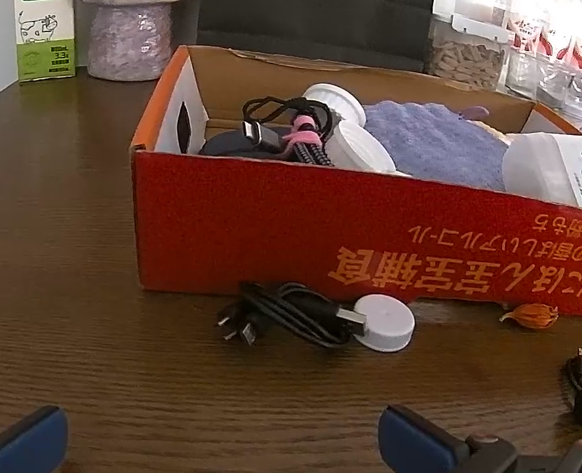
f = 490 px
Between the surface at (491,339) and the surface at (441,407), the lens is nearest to the surface at (441,407).
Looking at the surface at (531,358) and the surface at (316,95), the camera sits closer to the surface at (531,358).
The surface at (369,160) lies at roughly 254 millimeters from the camera.
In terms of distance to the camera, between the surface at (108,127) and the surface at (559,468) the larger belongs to the surface at (108,127).
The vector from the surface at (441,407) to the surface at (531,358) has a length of 69 millimeters.
